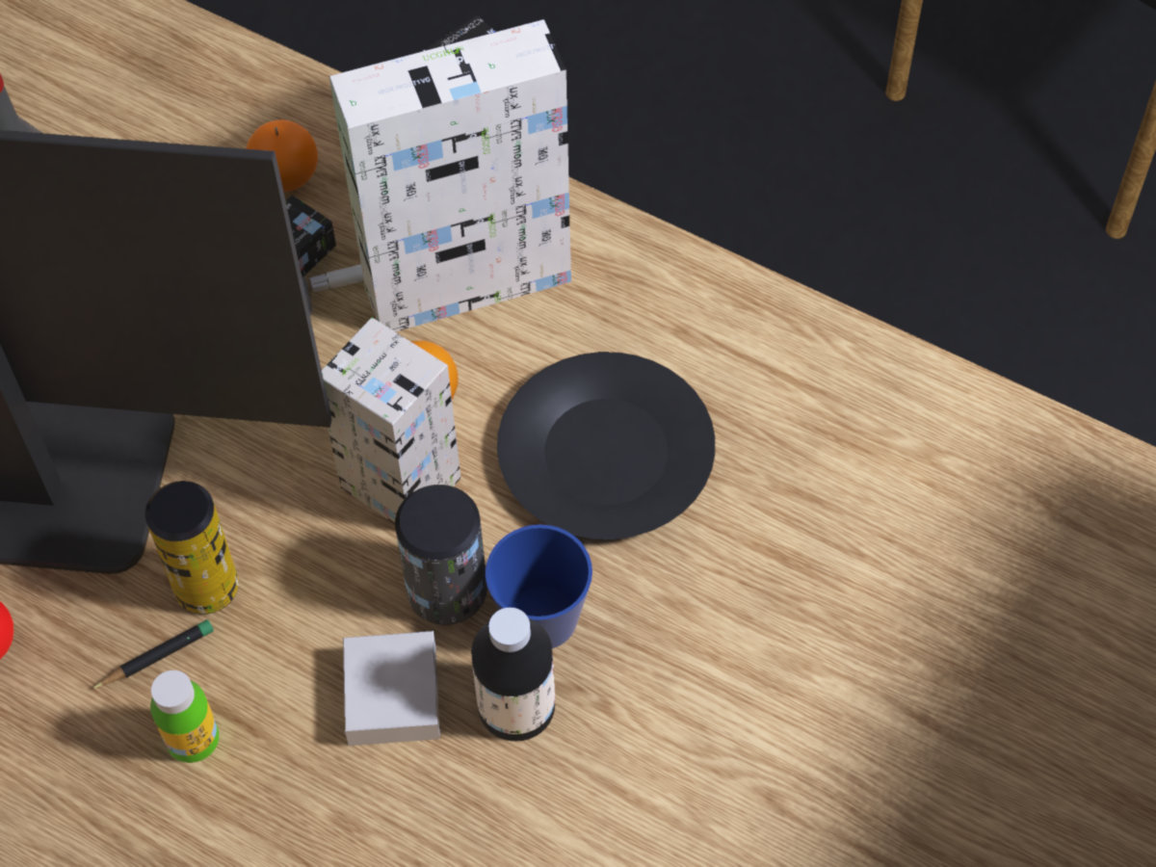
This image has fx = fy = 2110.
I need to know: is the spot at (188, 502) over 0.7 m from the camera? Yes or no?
yes

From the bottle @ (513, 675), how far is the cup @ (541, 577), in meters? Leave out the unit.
0.16

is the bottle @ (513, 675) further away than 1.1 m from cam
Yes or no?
yes

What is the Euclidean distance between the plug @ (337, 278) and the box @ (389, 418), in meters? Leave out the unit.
0.31

